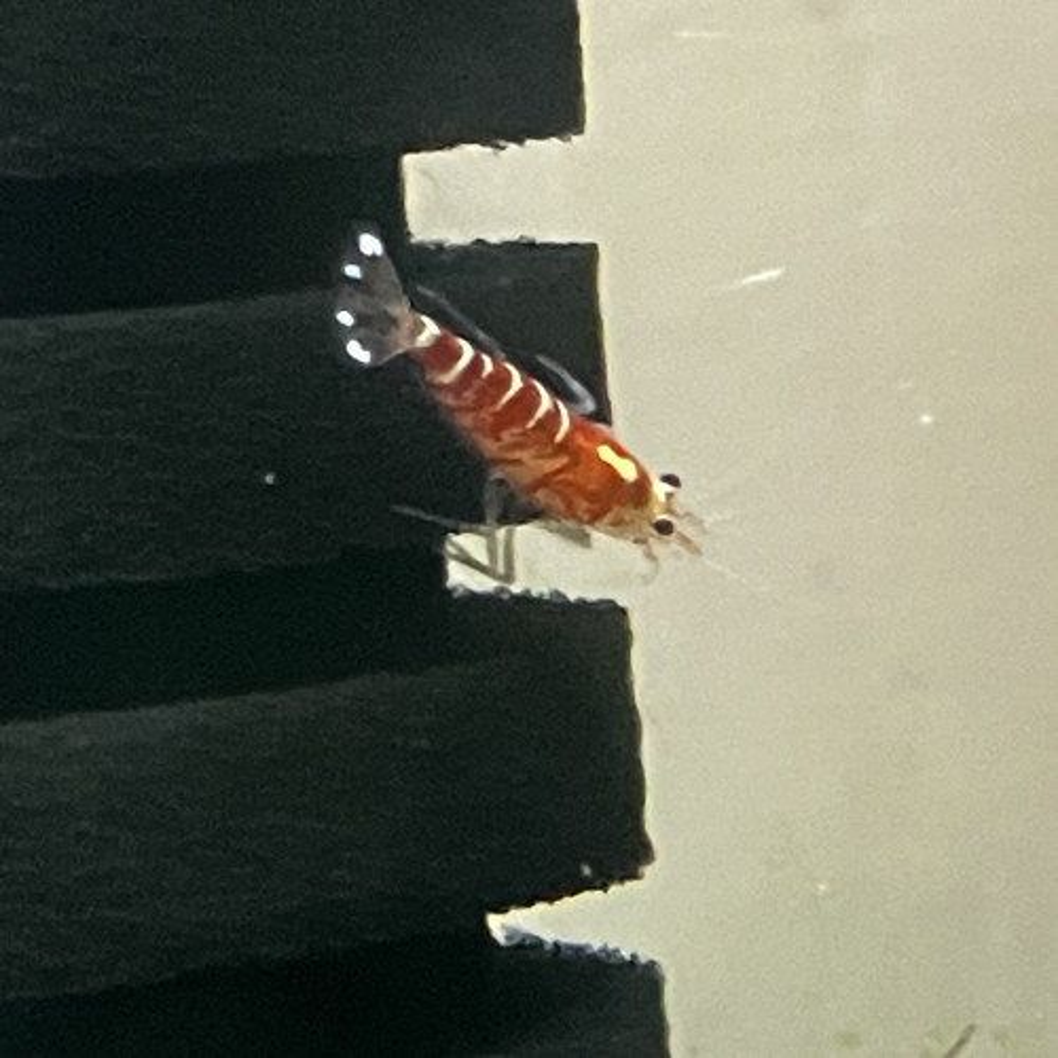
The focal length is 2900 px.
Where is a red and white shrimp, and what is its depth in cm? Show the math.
Location: (504, 411)
Edges: (343, 276), (695, 546)
Apparent size = √((695 - 343)² + (546 - 276)²) = 444 px
True size ≈ 2.1 cm
Depth = focal length × true size / apparent size = 2900 × 2.1 / 444 = 13.7 cm
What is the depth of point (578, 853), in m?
0.13
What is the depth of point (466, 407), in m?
0.13
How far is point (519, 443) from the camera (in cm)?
13.7
